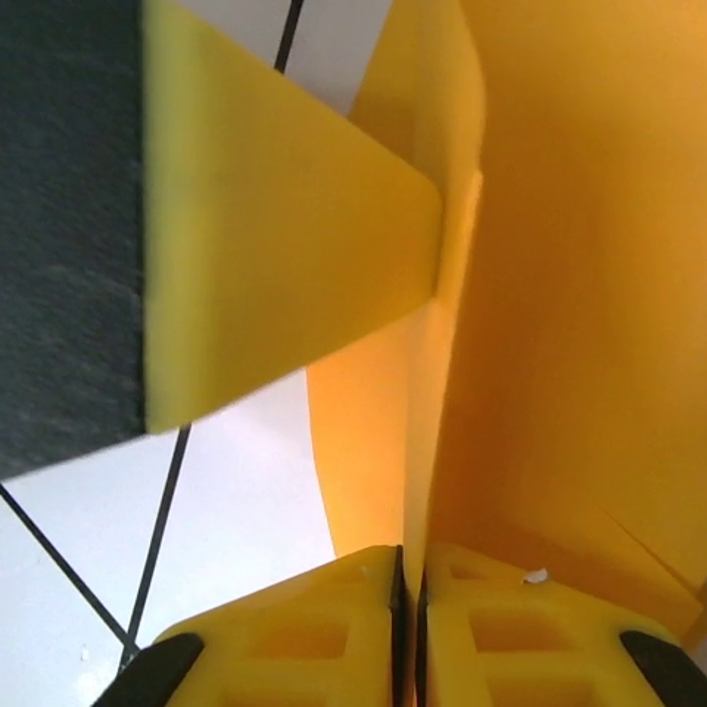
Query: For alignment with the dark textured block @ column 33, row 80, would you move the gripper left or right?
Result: left
